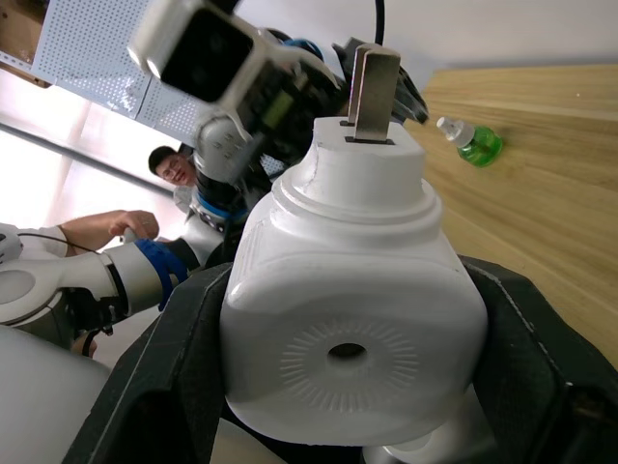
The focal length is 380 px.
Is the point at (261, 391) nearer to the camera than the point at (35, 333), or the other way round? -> The point at (261, 391).
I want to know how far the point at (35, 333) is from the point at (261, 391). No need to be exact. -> 270 millimeters.
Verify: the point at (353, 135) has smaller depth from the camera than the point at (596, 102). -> Yes.
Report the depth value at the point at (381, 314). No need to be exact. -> 73 millimeters.
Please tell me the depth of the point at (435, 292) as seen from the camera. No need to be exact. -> 71 millimeters.
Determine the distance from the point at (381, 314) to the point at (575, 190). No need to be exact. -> 363 millimeters.
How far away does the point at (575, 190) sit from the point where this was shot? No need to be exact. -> 346 millimeters.
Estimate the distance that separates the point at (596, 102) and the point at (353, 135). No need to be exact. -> 402 millimeters.
